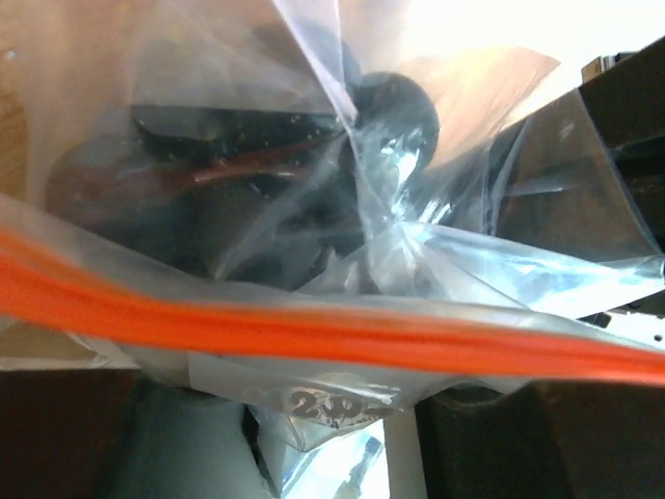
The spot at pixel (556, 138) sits 3.3 in from the camera.
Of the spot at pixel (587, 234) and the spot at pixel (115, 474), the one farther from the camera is the spot at pixel (587, 234).
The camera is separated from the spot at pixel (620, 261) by 3.0 in.
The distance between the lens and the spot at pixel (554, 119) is 3.3 in.
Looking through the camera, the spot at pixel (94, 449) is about 1.2 in away.
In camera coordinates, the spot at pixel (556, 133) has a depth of 3.3 in.
